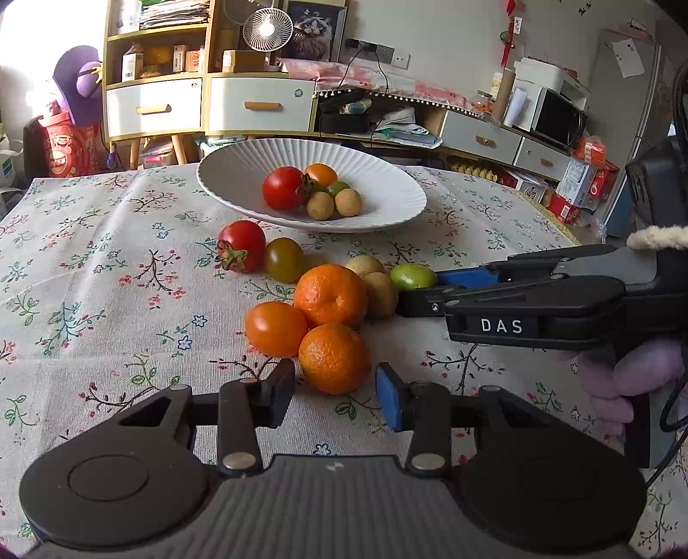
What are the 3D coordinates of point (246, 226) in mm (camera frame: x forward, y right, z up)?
(205, -58, 45)

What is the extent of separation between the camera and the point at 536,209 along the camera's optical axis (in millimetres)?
431

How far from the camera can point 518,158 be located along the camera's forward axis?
127.2 centimetres

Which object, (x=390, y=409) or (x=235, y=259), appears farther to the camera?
(x=235, y=259)

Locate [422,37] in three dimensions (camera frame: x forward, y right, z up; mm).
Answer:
(1050, 396, 1150)

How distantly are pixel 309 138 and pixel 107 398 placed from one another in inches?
44.51

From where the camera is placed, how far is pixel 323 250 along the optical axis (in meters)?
0.243

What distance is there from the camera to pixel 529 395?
0.544 ft

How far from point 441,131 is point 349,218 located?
1115mm

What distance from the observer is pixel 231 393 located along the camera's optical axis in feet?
0.304

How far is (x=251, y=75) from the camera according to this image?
0.838 m

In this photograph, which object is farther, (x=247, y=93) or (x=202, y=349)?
(x=247, y=93)

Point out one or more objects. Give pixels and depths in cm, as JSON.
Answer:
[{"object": "dark tomato", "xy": [283, 257], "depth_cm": 20.6}, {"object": "orange tomato", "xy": [275, 329], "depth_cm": 15.9}, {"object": "green fruit", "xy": [412, 277], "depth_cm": 20.2}, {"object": "white ribbed plate", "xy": [387, 206], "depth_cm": 28.0}, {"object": "red tomato", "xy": [241, 245], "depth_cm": 20.0}]

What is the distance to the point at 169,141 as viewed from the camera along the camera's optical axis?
0.965 meters

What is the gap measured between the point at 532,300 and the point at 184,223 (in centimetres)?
25.0

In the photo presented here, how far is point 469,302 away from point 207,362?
13.4cm

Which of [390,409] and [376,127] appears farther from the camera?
[376,127]

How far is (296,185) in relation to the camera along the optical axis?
0.807ft
